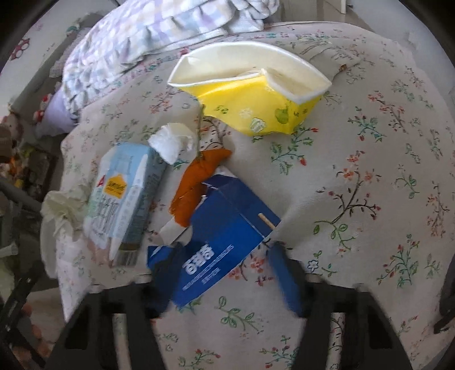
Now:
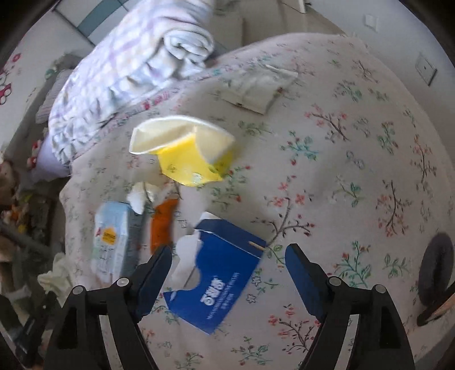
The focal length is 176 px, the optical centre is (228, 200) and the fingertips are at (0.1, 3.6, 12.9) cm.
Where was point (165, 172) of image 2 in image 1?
[212, 113]
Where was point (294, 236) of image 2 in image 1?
[361, 216]
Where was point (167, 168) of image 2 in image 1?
[215, 108]
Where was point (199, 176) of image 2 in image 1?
[261, 123]
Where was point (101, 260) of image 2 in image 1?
[99, 217]
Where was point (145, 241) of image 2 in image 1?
[163, 199]
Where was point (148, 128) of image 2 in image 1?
[201, 56]
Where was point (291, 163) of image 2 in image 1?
[359, 137]
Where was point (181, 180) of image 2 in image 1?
[235, 124]
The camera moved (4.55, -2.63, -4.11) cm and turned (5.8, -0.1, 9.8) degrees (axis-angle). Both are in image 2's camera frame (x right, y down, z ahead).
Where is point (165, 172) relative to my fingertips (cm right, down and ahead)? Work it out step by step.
Match in image 1: (212, 113)
Lens distortion: small
Without the rotation = (212, 113) rotated by (-5.8, 0.1, -9.8) degrees = (200, 138)
Disparity in x = 200 - 165 = 35 px
Pixels from centre = 200 - 228 = -28 px
Depth = (focal length × move right - pixels from centre × move ahead) / disparity = (176 × 4.55 - (-28) × (-4.11)) / 35 = (800.8 - 115.08) / 35 = 685.72 / 35 = 19.6 cm
Right of the camera ≈ -7.4 cm
Down from the camera ≈ -3.3 cm
From the fingertips = (right, down, depth) - fingertips = (-7.4, -3.3, 19.6) - (0.1, 3.6, 12.9) = (-7.5, -6.9, 6.7) cm
Is that point where the fingertips would close? no
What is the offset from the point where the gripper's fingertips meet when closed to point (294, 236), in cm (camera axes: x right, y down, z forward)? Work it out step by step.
Match in image 1: (361, 216)
Lens distortion: too large to triangulate
Estimated depth ≈ 14.8 cm
Right of the camera ≈ 5.9 cm
Down from the camera ≈ 3.2 cm
From the fingertips = (right, down, depth) - fingertips = (5.9, 3.2, 14.8) - (0.1, 3.6, 12.9) = (5.8, -0.4, 1.9) cm
Is that point where the fingertips would close? no
